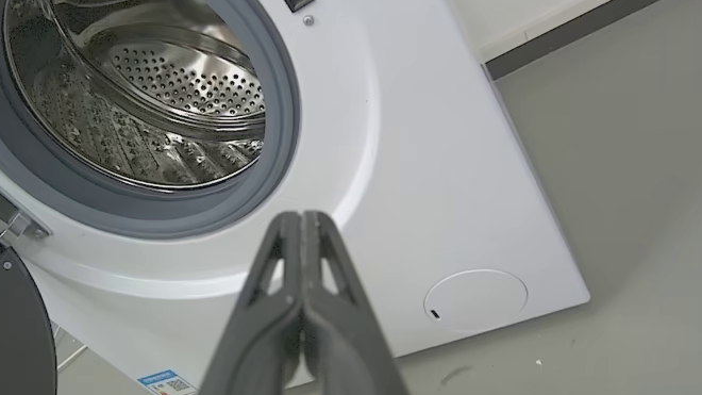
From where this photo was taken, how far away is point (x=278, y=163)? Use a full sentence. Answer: The z-distance from the camera to point (x=278, y=163) is 514 millimetres.
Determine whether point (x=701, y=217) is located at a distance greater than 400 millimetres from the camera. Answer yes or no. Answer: Yes
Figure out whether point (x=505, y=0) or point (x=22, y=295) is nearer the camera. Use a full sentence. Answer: Comparing how far point (x=22, y=295) and point (x=505, y=0) are from the camera, the nearer is point (x=22, y=295).
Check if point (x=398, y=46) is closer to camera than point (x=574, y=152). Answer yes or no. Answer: Yes
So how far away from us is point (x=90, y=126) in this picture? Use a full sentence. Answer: From the lens, point (x=90, y=126) is about 793 millimetres away.
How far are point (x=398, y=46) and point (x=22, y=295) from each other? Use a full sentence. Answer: The real-world distance between point (x=398, y=46) and point (x=22, y=295) is approximately 468 millimetres.
